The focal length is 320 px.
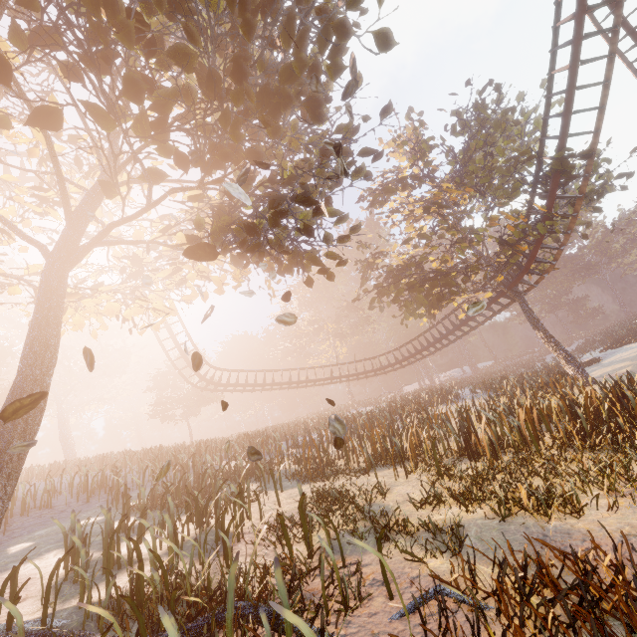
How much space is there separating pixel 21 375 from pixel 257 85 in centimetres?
560

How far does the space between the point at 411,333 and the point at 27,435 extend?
63107 mm

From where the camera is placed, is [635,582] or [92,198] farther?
[92,198]

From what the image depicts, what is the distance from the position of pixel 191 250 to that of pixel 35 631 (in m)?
4.46

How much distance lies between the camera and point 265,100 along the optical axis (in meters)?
5.06

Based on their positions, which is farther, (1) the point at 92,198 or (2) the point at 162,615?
(1) the point at 92,198

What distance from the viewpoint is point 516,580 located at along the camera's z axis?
334 centimetres

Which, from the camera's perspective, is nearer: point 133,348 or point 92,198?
point 92,198

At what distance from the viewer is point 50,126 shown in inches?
158

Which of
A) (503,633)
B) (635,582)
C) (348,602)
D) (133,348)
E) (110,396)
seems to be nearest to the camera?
(503,633)

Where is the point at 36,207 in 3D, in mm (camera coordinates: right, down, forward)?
(-7004, -2755, 7906)

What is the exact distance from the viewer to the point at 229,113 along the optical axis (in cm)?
471

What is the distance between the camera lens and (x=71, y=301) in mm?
8164

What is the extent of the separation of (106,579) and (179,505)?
434cm

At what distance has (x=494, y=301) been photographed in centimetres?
2161

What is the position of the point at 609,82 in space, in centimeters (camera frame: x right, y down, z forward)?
(1227, -996, 1342)

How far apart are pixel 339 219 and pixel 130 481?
14.7 meters

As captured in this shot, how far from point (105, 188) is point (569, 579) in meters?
7.80

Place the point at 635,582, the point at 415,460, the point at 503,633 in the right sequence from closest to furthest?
1. the point at 503,633
2. the point at 635,582
3. the point at 415,460

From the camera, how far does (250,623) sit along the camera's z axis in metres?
3.26

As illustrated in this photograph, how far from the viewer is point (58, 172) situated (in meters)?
5.42

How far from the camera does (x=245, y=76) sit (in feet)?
14.4

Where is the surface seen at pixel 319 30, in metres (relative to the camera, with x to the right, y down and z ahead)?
(0.02, -3.83, 4.23)
